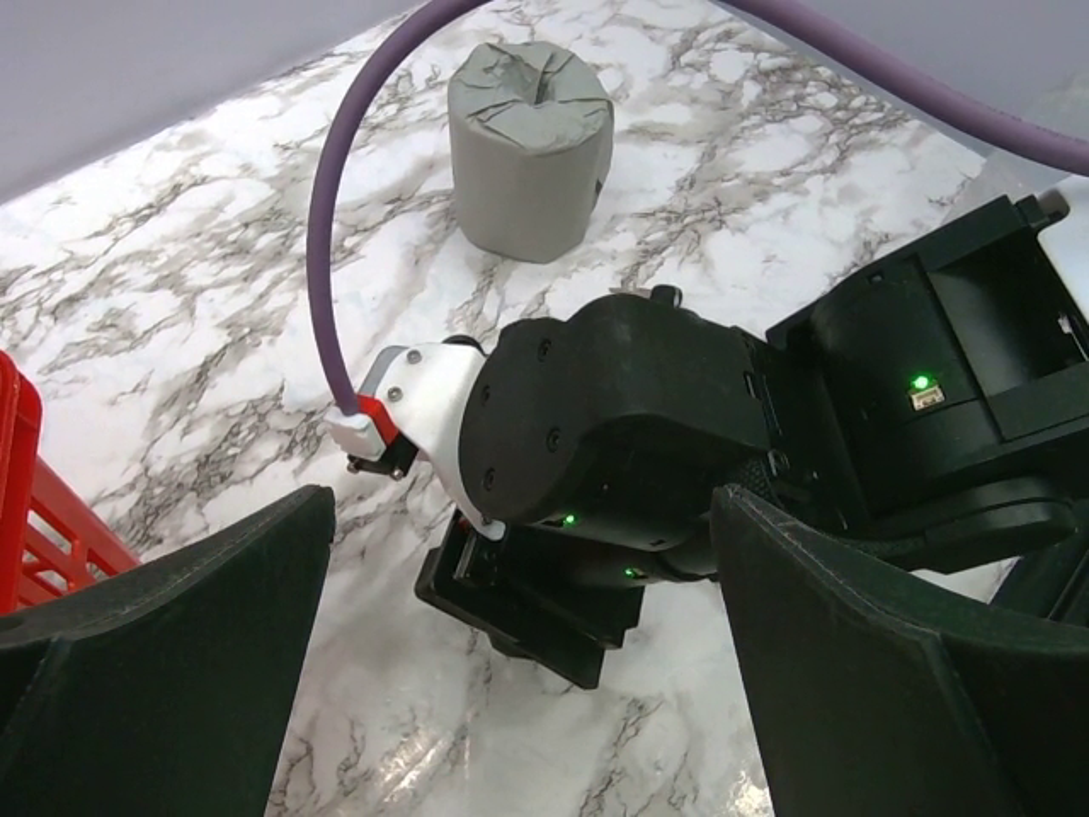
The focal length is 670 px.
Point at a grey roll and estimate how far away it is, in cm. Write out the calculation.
Position in the image: (531, 109)
Endpoints: (528, 45), (536, 261)
Apparent size = sqrt((536 - 528)^2 + (261 - 45)^2) = 216 px
Real size: about 14.5 cm
Distance = focal length * real size / apparent size = 670 * 14.5 / 216 = 45.0 cm
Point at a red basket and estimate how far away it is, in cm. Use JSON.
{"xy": [51, 557], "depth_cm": 21.0}
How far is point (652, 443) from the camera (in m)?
0.162
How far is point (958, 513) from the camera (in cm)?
16.3
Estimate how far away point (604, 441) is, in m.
0.159
